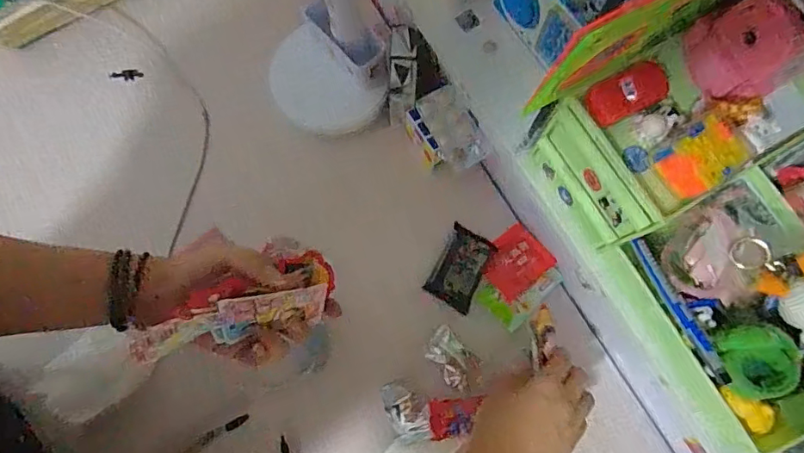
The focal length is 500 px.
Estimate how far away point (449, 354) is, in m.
0.51
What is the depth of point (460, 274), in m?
0.53
